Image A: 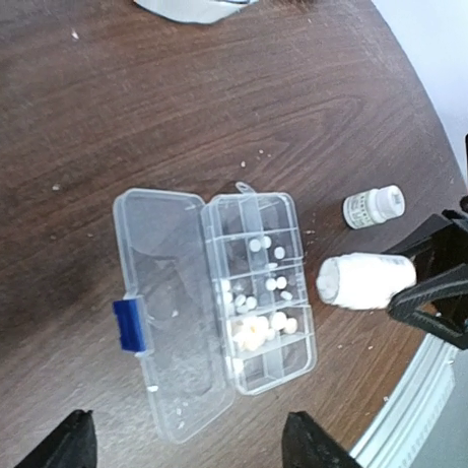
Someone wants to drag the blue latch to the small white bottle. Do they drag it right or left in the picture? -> right
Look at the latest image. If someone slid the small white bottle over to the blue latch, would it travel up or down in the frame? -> down
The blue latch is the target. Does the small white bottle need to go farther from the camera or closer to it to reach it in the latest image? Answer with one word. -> closer
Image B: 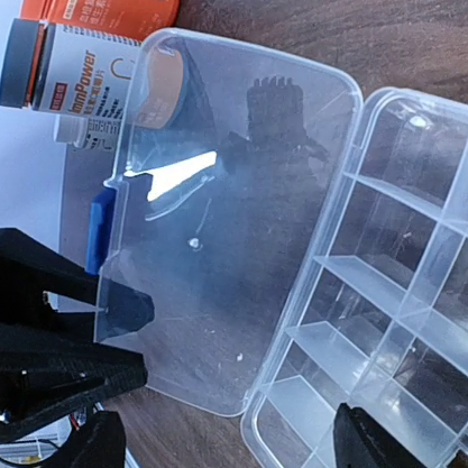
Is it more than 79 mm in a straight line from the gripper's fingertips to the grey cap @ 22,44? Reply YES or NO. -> YES
